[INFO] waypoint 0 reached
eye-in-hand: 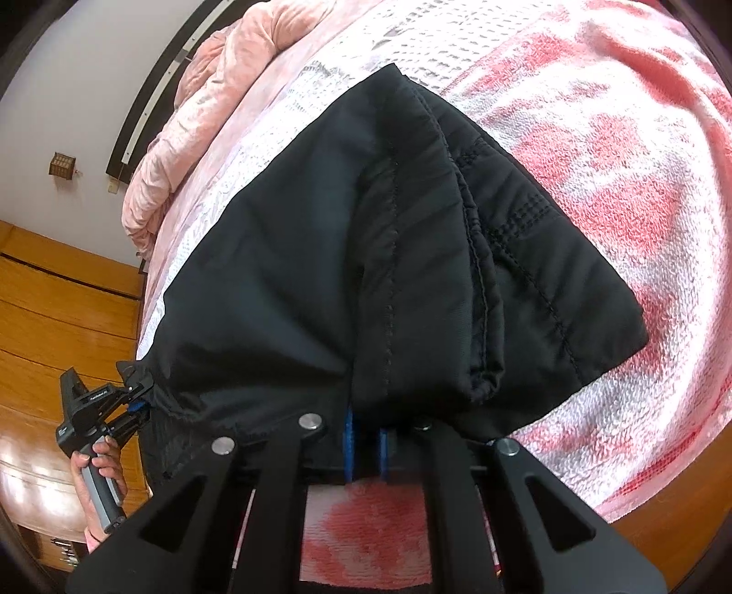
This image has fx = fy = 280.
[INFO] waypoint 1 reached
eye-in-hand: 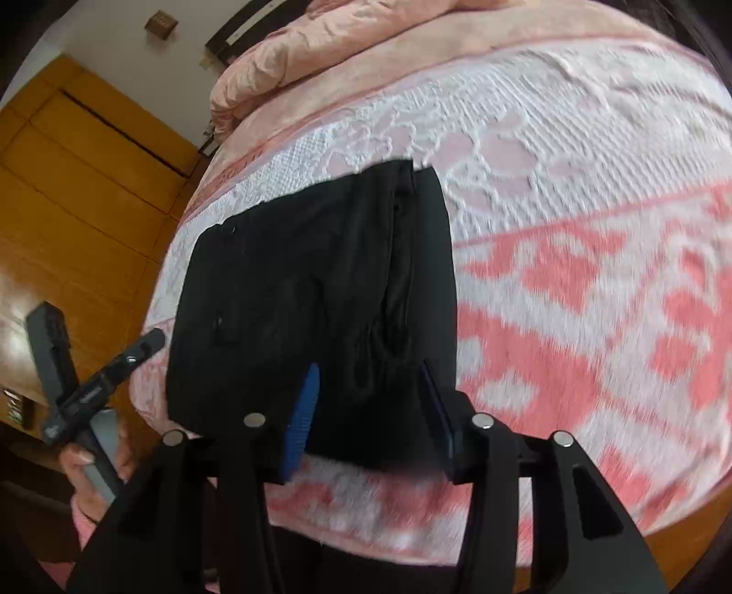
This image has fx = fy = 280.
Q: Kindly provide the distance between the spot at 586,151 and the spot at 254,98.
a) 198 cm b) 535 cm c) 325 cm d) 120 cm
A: d
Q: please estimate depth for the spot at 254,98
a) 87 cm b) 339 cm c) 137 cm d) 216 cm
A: a
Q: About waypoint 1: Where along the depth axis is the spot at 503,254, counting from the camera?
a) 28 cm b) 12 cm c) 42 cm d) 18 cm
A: d
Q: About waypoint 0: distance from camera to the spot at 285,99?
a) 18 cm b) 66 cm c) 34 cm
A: c
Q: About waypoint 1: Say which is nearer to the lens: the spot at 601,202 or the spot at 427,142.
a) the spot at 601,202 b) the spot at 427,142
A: a
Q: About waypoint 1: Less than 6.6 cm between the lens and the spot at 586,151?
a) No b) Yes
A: a
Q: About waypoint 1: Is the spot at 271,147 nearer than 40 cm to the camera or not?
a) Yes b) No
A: b
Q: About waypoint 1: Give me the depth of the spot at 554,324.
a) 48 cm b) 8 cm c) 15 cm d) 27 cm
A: c
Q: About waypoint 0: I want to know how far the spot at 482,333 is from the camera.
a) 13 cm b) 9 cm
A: b
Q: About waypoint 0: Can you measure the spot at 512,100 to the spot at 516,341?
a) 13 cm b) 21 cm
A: a
